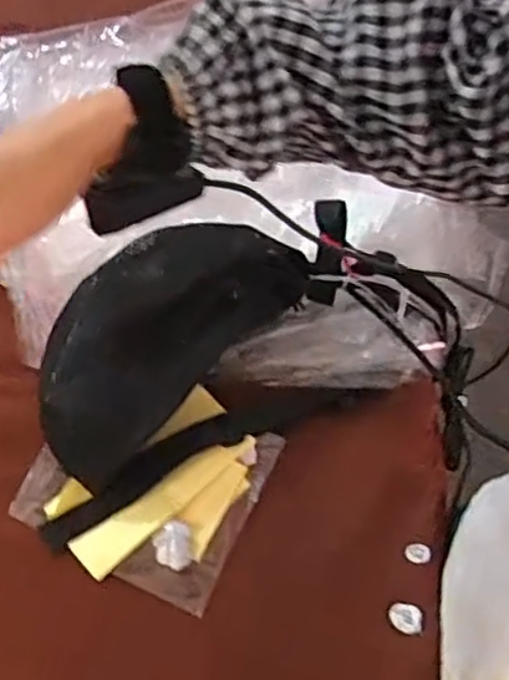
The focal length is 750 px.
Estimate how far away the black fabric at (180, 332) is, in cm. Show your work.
Endpoints: (64, 472), (289, 247)
Actual span ≈ 27.9 cm
Apparent span = √((289 − 64)² + (472 − 247)²) = 318 px
Distance = focal length × actual span / apparent span = 750 × 27.9 / 318 = 65.8 cm
